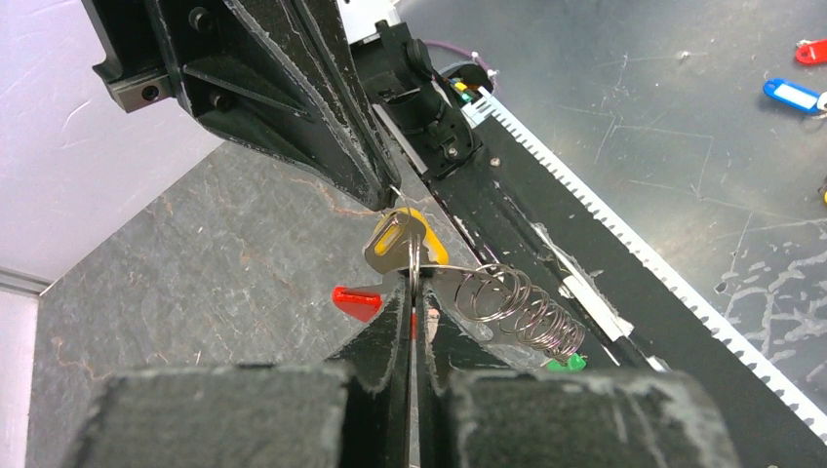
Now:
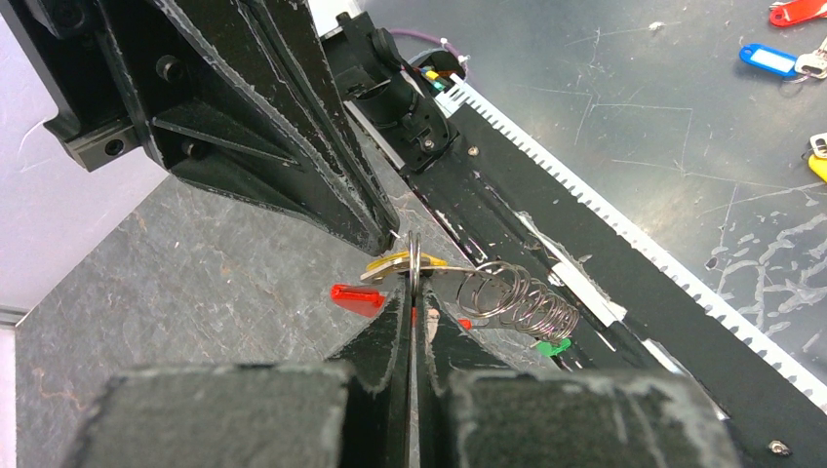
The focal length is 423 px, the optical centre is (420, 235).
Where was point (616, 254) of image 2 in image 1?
[628, 272]
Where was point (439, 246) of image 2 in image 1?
[454, 250]
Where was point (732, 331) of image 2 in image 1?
[737, 355]
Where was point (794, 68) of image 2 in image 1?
[816, 105]
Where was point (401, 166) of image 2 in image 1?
[423, 171]
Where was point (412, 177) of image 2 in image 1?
[433, 183]
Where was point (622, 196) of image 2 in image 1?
[637, 216]
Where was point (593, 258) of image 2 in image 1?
[604, 274]
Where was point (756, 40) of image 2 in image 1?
[780, 75]
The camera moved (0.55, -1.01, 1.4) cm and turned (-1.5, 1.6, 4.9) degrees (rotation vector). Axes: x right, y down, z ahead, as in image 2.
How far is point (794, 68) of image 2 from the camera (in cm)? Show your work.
Match in image 1: (816, 105)
Lens distortion: small
Corrected for the turn = (816, 105) rotated by (1.5, -1.6, -4.9) degrees = (785, 64)
Disparity in x = 785 - 794 = -9 px, too small to triangulate
Estimated depth ≈ 35.4 cm
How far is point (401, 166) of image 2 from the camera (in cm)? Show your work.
Match in image 1: (423, 171)
Lens distortion: small
Corrected for the turn = (423, 171) rotated by (1.5, -1.6, -4.9) degrees = (405, 160)
Disparity in y = 160 - 166 = -6 px, too small to triangulate
Estimated depth ≈ 50.5 cm
